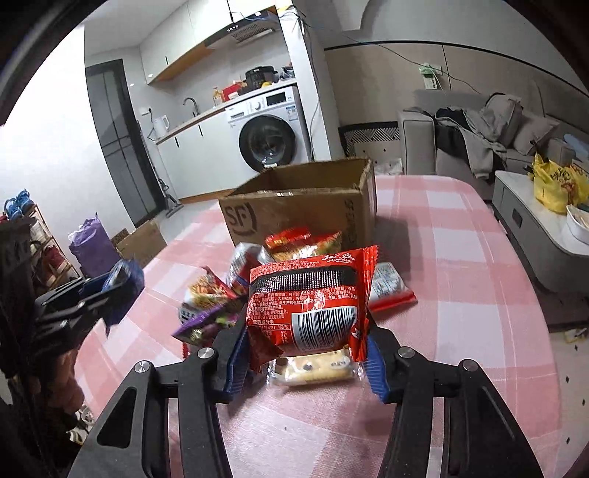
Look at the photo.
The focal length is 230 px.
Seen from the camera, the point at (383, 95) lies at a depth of 207cm.
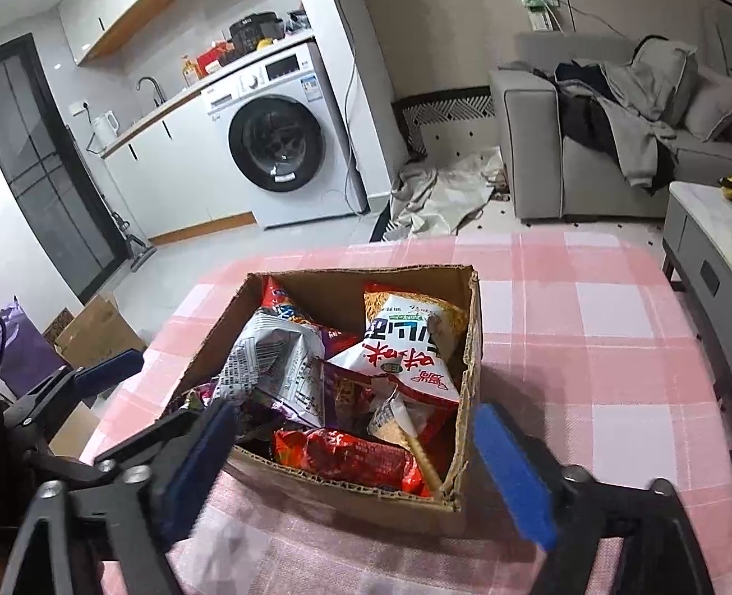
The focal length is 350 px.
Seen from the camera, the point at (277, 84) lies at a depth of 164cm.
